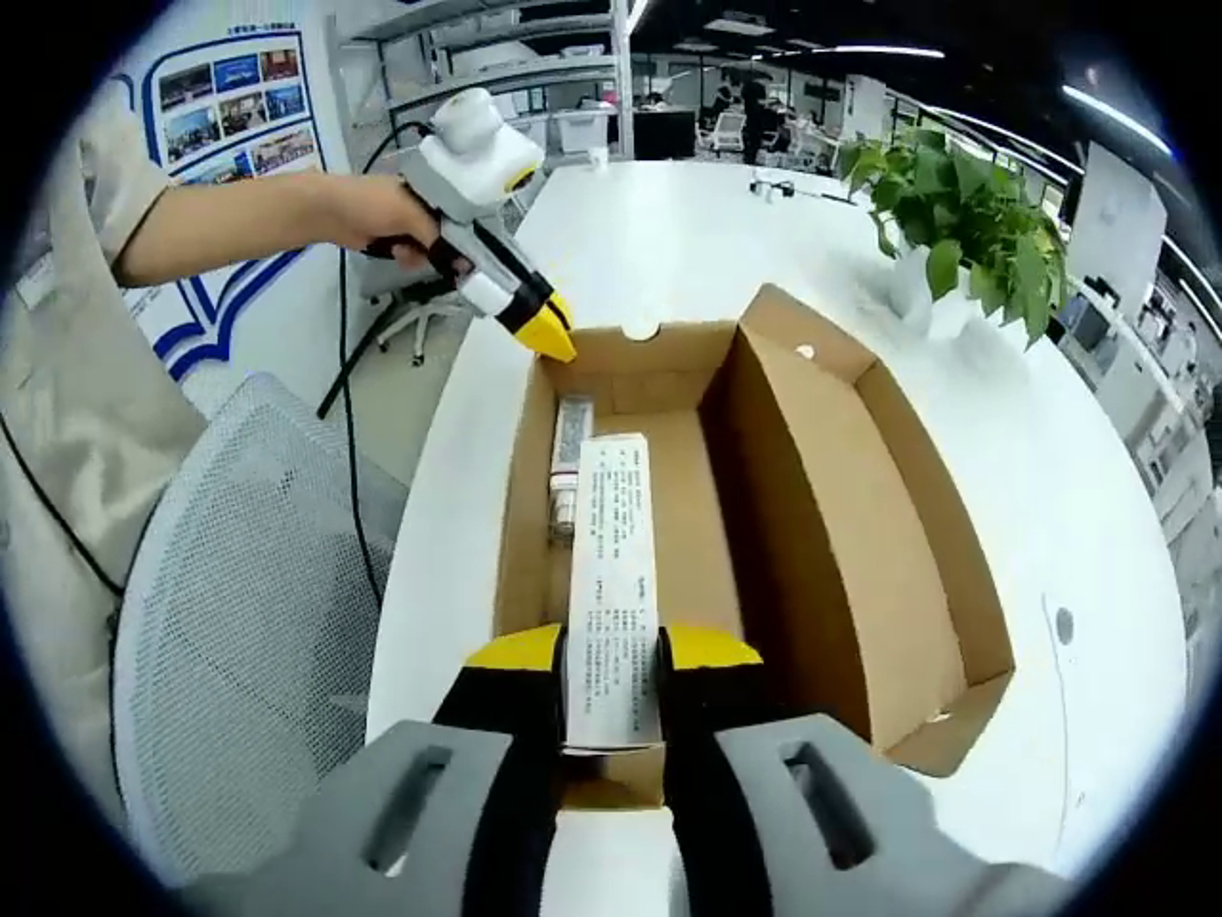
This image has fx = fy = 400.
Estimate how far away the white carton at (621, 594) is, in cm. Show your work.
Real span ~ 2.7 cm
Edges: (569, 594), (655, 594)
Apparent span = 655 - 569 = 86 px
Distance = focal length * real span / apparent span = 400 * 2.7 / 86 = 12.6 cm
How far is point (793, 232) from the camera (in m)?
0.660
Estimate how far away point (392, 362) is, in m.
1.732
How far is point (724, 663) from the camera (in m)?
0.087
